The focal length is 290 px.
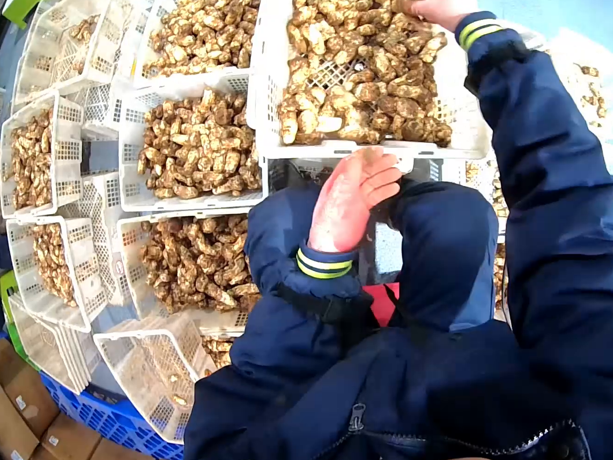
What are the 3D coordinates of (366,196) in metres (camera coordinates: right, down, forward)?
(0.078, -0.043, 0.362)

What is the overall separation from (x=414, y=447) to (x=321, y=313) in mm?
206

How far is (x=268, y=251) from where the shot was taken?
386 mm

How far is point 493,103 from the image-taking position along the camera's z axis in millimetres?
240

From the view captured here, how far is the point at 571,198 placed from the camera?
0.565ft

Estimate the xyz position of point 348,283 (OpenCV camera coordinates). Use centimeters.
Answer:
(4.8, 6.4, 33.2)

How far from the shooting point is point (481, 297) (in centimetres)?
37.7

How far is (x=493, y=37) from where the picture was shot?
8.30 inches

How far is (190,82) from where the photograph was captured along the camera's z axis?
0.695 meters

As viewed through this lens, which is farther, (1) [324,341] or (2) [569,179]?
(1) [324,341]

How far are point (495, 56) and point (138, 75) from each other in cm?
87.8

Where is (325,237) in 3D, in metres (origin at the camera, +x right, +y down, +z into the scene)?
(0.021, 0.009, 0.318)

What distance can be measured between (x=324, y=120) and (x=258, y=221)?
201 mm

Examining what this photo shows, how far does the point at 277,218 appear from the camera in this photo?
0.389m

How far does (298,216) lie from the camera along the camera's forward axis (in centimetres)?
37.8

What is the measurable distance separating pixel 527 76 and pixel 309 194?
1.001ft

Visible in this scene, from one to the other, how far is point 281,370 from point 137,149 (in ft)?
2.521

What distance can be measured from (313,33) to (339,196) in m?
0.332

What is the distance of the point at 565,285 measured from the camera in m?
0.154
